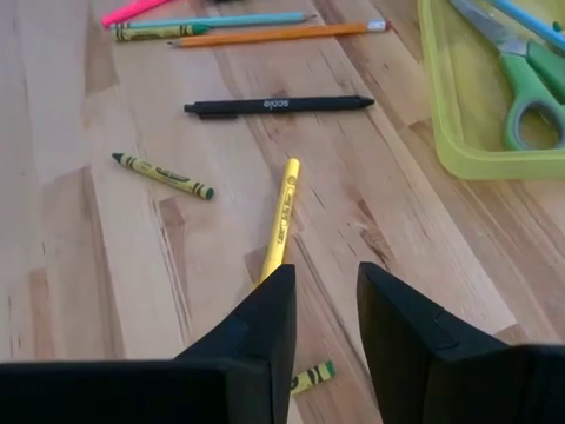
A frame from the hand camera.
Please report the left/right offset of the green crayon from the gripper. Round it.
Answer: left by 0.10 m
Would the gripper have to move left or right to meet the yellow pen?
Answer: left
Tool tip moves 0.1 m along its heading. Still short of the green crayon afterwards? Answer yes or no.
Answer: yes
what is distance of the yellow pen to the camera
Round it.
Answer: 0.25 m
